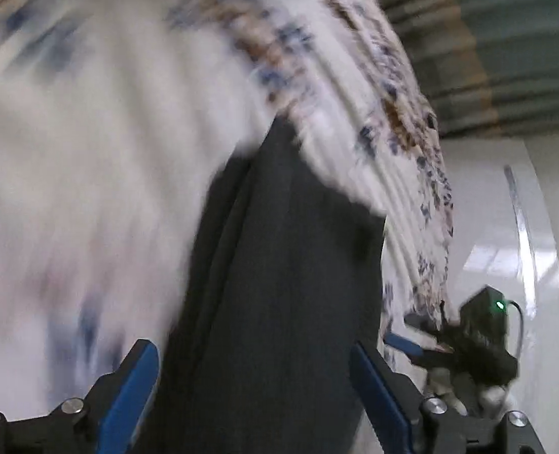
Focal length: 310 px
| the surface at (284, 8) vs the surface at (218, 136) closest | the surface at (218, 136) |
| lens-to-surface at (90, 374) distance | 4.8 in |
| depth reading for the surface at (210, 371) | 7.2 in |
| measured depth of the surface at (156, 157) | 7.2 in |
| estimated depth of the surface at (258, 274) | 9.0 in |
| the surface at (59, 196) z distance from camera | 5.0 in |
